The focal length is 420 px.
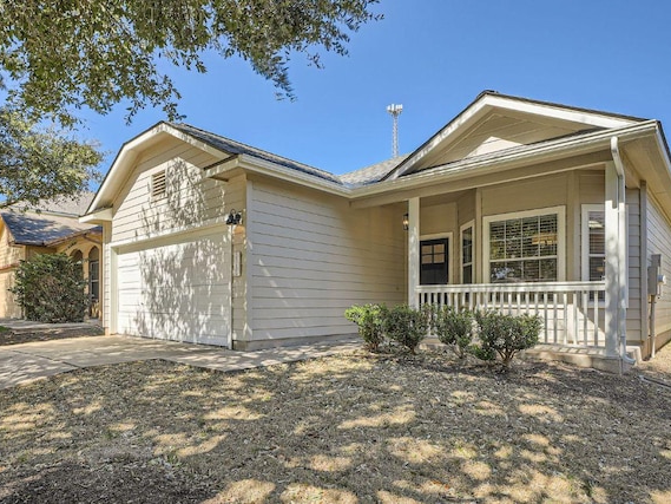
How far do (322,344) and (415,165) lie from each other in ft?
12.7

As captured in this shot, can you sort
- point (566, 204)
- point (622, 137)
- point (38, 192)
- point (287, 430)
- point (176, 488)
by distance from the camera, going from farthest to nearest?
point (38, 192) → point (566, 204) → point (622, 137) → point (287, 430) → point (176, 488)

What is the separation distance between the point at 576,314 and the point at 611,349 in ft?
1.95

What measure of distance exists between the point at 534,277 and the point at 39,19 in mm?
8031

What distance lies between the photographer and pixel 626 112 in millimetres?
5802

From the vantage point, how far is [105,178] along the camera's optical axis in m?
9.91

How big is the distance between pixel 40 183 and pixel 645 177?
13.1 m

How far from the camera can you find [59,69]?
608 cm

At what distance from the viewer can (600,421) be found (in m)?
3.79

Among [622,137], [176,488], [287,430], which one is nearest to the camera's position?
[176,488]

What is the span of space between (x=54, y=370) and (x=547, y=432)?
6054mm

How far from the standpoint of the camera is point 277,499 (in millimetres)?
2519

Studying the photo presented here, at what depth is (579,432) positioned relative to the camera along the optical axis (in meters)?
3.50

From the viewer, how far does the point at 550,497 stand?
2.56 meters

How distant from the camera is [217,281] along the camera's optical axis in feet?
25.0

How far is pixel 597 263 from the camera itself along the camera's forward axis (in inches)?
267

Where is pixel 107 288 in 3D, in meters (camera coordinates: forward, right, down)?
(10.45, -5.57, 0.90)

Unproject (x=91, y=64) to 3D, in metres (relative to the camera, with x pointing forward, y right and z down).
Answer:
(6.54, -3.73, -2.87)

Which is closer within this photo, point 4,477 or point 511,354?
point 4,477

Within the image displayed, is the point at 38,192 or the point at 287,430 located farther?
the point at 38,192

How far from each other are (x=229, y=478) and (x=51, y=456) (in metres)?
1.47

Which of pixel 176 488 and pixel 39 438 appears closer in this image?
pixel 176 488

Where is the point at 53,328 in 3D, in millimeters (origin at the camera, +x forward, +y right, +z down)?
(11856, -7799, 2124)
